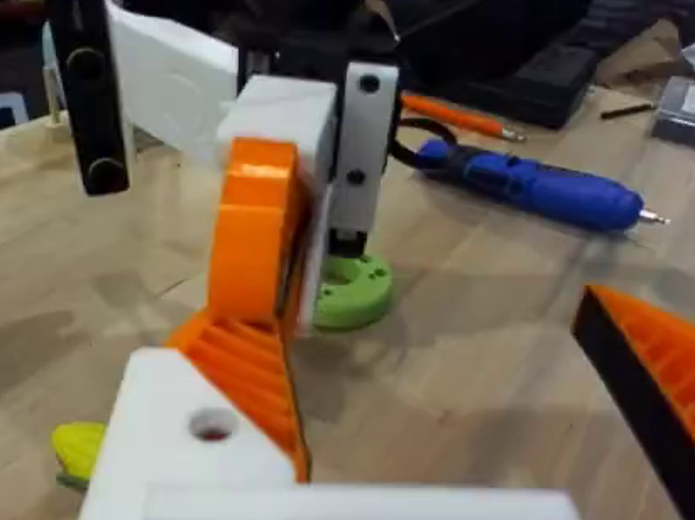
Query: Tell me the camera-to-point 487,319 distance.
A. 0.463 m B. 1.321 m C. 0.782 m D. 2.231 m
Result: A. 0.463 m
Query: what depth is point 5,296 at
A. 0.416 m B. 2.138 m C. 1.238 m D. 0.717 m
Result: A. 0.416 m
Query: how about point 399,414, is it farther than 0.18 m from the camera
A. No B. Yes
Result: B. Yes
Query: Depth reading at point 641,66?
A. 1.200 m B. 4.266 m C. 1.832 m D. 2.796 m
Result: A. 1.200 m
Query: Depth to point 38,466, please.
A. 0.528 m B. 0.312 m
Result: B. 0.312 m
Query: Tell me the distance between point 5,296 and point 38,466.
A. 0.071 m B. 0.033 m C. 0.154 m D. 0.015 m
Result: C. 0.154 m
